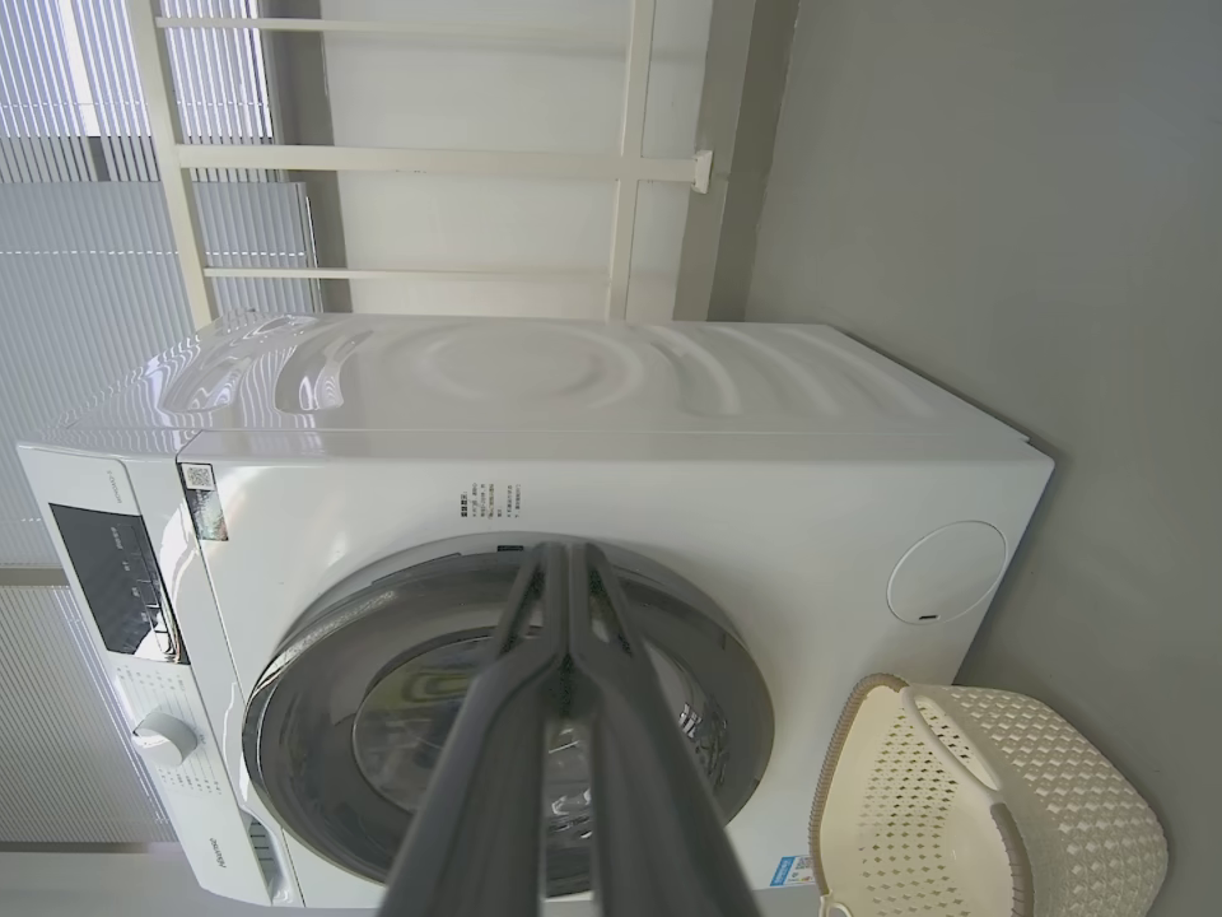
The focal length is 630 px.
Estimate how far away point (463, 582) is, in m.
0.441
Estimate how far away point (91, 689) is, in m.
1.568
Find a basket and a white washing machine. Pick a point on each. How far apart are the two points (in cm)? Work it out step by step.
Basket: pixel (1026, 817), depth: about 38.4 cm
White washing machine: pixel (302, 492), depth: about 44.5 cm
Difference in the image plane: about 51.8 cm
Depth difference = 44.5 - 38.4 = 6.1 cm
Total distance = sqrt(difference in the image plane^2 + depth difference^2) = sqrt(51.8^2 + 6.1^2) = 52.2 cm
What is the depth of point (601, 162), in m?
1.044
